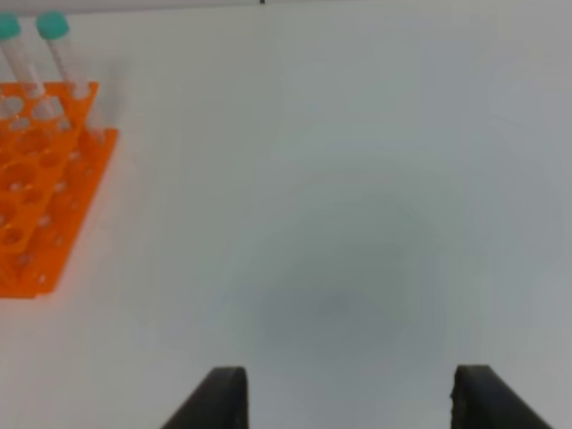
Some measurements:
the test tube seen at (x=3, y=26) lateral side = left
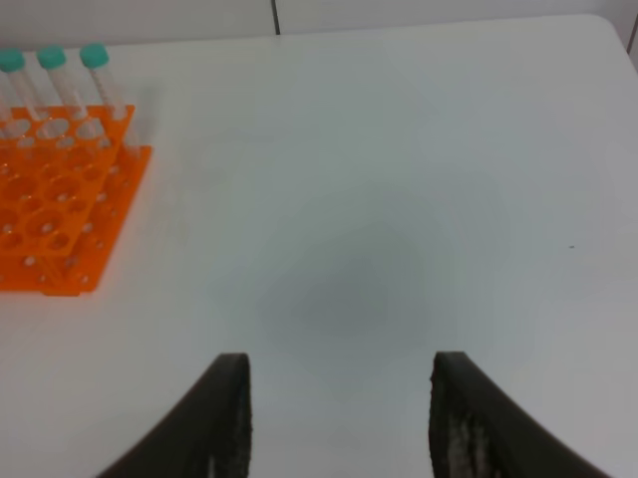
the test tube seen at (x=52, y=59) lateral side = left
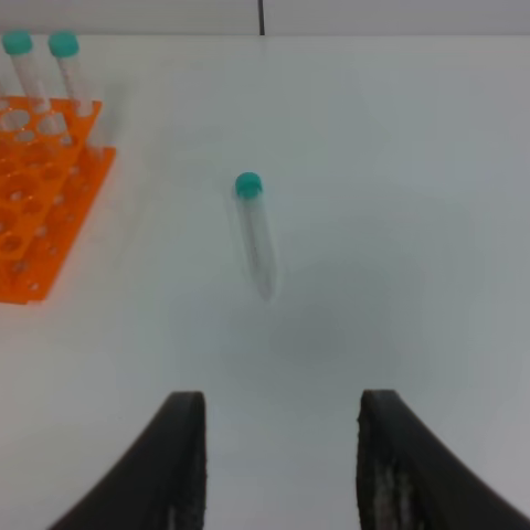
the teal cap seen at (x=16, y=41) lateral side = left
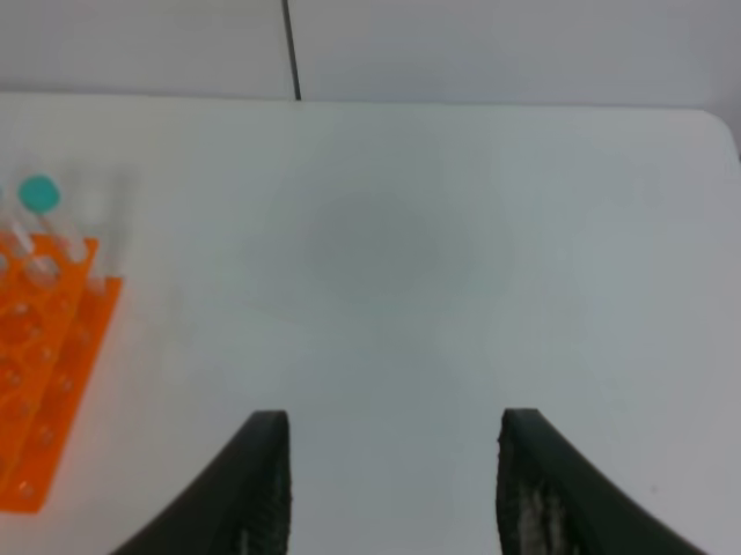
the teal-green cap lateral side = left
